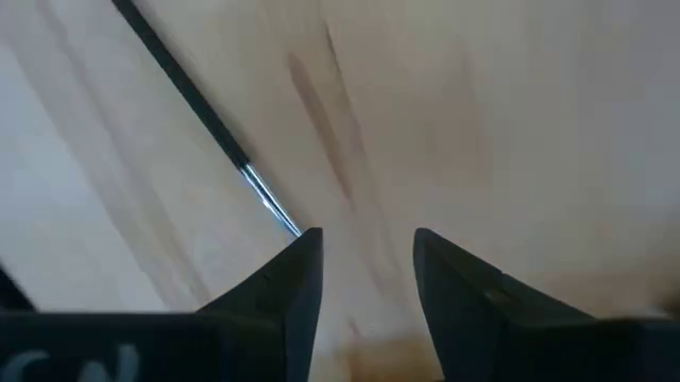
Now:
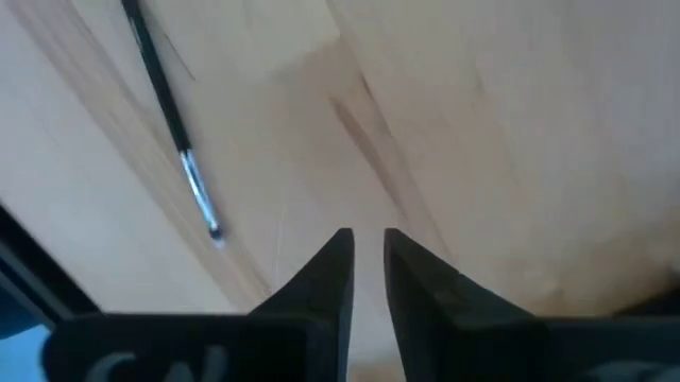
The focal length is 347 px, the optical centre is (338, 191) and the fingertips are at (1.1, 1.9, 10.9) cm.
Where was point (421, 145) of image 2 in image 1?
[382, 132]
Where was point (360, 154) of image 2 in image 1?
[313, 128]
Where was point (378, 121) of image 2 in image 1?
[339, 93]
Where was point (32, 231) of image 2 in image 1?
out of view
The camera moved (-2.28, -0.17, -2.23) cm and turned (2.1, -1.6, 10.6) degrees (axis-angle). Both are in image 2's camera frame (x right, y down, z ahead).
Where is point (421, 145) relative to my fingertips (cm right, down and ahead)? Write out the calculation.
Match in image 1: (382, 132)
Lens distortion: small
Corrected for the turn = (382, 132) rotated by (-2.1, 1.6, -10.6) degrees = (381, 137)
Disparity in x = 381 - 421 = -40 px
Pixels from centre = 381 - 338 = 43 px
Depth = (focal length · move right - pixels from centre · move ahead) / disparity = (347 · (-2.28) - 43 · (-2.23)) / (-40) = (-791.16 - (-95.89)) / (-40) = -695.27 / (-40) = 17.4 cm
Right of the camera = (x - centre x) · depth / focal length = (421 - 338) · 17.4 / 347 = 4.2 cm
Down from the camera = (y - centre y) · depth / focal length = (145 - 191) · 17.4 / 347 = -2.3 cm
Offset = (right, down, depth) - fingertips = (4.2, -2.3, 17.4) - (1.1, 1.9, 10.9) = (3.1, -4.2, 6.5) cm
Is that point where the fingertips would close? no
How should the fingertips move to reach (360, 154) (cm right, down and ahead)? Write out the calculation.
Match in image 1: (313, 128)
Lens distortion: small
Corrected for the turn = (313, 128) rotated by (-2.1, 1.6, -10.6) degrees = (313, 146)
Disparity in x = 313 - 360 = -47 px
Pixels from centre = 313 - 338 = -25 px
Depth = (focal length · move right - pixels from centre · move ahead) / disparity = (347 · (-2.28) - (-25) · (-2.23)) / (-47) = (-791.16 - 55.75) / (-47) = -846.91 / (-47) = 18.0 cm
Right of the camera = (x - centre x) · depth / focal length = (360 - 338) · 18.0 / 347 = 1.1 cm
Down from the camera = (y - centre y) · depth / focal length = (154 - 191) · 18.0 / 347 = -1.9 cm
Offset = (right, down, depth) - fingertips = (1.1, -1.9, 18.0) - (1.1, 1.9, 10.9) = (0.0, -3.8, 7.1) cm
Is that point where the fingertips would close? no
